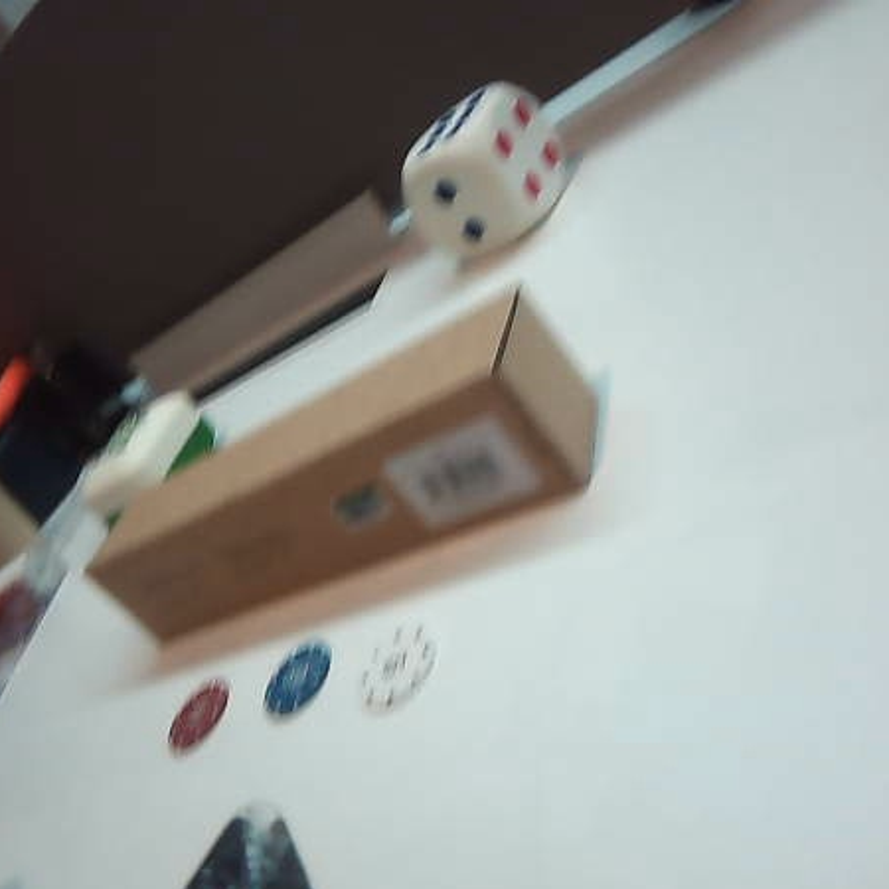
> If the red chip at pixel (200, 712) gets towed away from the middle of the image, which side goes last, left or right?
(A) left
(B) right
B
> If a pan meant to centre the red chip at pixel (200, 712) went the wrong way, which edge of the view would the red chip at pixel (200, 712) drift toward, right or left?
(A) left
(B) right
A
